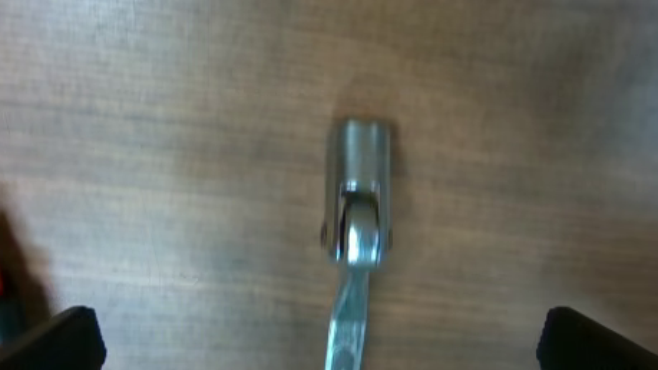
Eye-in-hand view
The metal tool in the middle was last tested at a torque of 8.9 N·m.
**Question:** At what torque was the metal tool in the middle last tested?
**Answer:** 8.9 N·m

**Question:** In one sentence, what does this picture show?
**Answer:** It shows a silver metal tool with a jointed head lying on a brown wooden surface, between the dark tips of a gripper.

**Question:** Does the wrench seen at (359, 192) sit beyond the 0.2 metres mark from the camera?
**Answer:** No

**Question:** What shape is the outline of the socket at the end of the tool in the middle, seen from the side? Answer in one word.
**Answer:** Rectangular

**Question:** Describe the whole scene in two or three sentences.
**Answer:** A shiny metal tool with a hinged, socket-like head lies on a brown wood-grain surface, its handle running out of the bottom of the view. Dark gripper fingertips show in the two lower corners. Part of another dark object with a bit of red is cut off at the left edge.

